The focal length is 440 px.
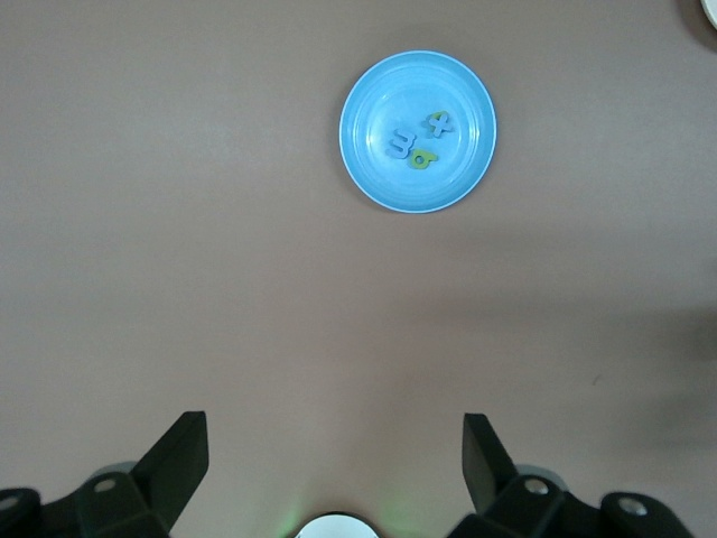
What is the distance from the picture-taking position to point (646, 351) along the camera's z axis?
24.87 inches

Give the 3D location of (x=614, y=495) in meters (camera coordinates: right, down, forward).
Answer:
(0.058, 0.051, 0.099)

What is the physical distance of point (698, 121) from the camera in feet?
1.847

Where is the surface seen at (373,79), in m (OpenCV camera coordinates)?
(0.015, -0.247, 0.548)

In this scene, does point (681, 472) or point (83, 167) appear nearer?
point (83, 167)

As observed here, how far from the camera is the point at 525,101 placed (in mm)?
563

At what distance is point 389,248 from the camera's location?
0.610 m

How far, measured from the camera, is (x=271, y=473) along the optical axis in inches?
27.24

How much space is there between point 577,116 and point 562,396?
40.1 cm

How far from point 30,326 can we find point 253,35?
0.537 meters

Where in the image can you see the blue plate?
(381,96)

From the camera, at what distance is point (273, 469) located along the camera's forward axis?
690mm

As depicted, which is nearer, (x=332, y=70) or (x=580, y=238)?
(x=332, y=70)

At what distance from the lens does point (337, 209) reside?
1.970 ft

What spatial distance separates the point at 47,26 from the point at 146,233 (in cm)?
28.8

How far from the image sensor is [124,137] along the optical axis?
23.13 inches

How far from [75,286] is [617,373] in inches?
31.99

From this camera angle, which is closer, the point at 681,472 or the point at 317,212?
the point at 317,212
